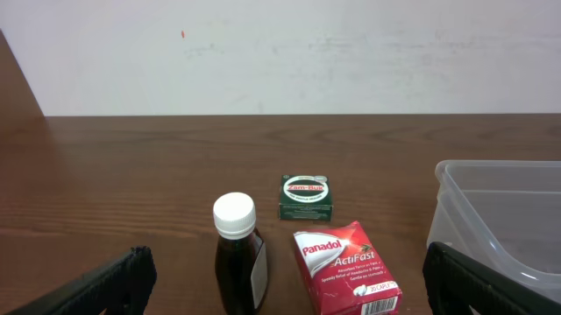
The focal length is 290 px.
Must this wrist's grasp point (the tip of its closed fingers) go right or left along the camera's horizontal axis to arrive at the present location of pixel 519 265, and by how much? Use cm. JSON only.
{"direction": "right", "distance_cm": 14.1}

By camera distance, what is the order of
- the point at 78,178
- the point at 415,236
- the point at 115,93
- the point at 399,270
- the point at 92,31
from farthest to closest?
1. the point at 115,93
2. the point at 92,31
3. the point at 78,178
4. the point at 415,236
5. the point at 399,270

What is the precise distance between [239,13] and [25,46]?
441 millimetres

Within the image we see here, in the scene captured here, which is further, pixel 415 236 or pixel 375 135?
pixel 375 135

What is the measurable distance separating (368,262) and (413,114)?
45.4cm

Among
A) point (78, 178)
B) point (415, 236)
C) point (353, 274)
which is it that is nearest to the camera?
point (353, 274)

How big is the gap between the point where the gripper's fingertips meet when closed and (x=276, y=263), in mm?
210

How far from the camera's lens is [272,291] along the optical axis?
0.27m

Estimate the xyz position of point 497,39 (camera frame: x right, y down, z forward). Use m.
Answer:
(0.396, -0.219, 0.519)

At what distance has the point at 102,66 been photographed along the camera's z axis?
58.1 centimetres

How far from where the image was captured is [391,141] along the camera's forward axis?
1.667 ft

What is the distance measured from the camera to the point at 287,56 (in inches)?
21.87

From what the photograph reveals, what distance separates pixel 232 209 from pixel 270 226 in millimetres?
146

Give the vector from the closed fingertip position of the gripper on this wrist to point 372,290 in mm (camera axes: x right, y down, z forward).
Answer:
(72, 72, 131)

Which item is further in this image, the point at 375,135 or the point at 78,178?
the point at 375,135

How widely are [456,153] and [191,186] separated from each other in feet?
1.39

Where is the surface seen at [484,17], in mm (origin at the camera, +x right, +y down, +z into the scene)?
(359, -251, 501)

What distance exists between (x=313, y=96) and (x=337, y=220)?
32.4cm

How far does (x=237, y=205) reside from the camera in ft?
0.67

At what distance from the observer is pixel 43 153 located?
49.9cm

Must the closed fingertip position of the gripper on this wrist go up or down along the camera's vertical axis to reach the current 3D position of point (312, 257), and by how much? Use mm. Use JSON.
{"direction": "down", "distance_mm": 56}

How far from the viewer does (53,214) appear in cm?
36.2

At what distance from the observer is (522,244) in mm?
298

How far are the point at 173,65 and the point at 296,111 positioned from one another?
0.27 metres

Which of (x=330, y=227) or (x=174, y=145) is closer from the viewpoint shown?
(x=330, y=227)

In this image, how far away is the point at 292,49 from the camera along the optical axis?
54.8cm

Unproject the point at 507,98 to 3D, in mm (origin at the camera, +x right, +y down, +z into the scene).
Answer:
(463, -123, 579)
